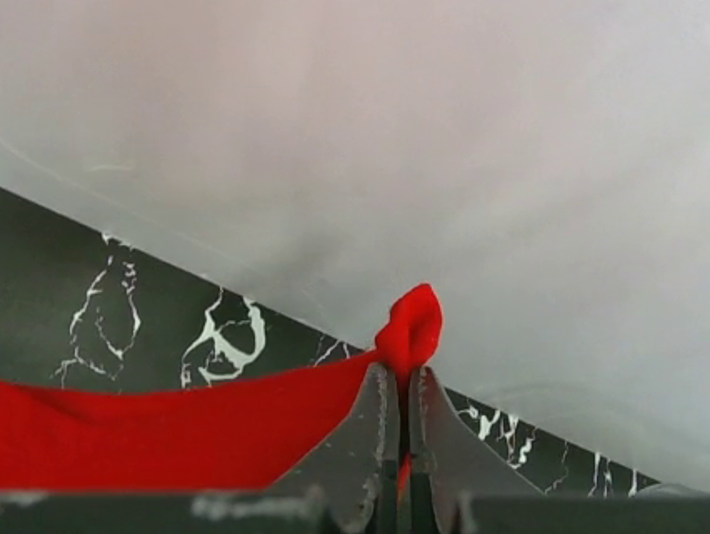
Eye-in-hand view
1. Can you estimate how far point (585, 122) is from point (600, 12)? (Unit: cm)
3 cm
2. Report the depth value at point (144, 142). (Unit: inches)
8 in
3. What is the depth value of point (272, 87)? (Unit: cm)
16 cm
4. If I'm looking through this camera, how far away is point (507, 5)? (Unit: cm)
13 cm
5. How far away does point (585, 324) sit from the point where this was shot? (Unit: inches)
9 in
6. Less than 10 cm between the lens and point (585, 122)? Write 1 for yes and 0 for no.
0
